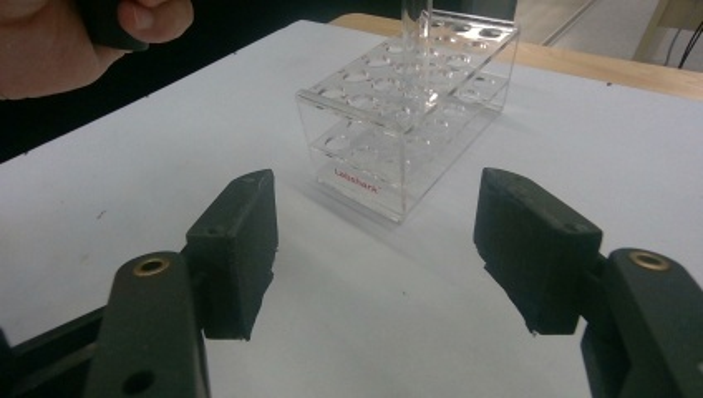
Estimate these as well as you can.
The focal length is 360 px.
* **sensor-to-pixel <27, 264> distance:** 24 centimeters
* **distance from pixel <17, 214> to pixel <27, 264>:** 6 centimeters
* **range to pixel <17, 214>:** 28 centimeters
* **spatial distance pixel <426, 359> to pixel <491, 239>:** 10 centimeters
* **proximity winner pixel <448, 140> vs pixel <426, 359>:** pixel <426, 359>
